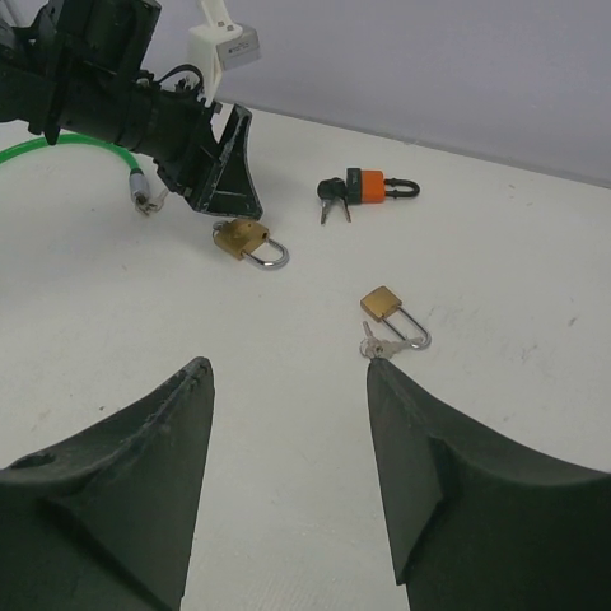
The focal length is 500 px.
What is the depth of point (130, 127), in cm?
42.0
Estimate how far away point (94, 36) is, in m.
0.362
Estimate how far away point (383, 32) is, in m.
0.581
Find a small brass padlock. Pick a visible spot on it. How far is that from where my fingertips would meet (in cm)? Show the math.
Where the fingertips would meet: at (291, 367), depth: about 14.9 cm
Small brass padlock: at (238, 236), depth: about 53.2 cm
Ahead = object depth - fingertip depth = 53.2 - 14.9 = 38.3 cm
Right of the fingertips: about -6.0 cm
Down from the fingertips: about -9.6 cm
Straight-line distance = sqrt(ahead^2 + right^2 + down^2) = sqrt(38.3^2 + (-6.0)^2 + (-9.6)^2) = 39.9 cm
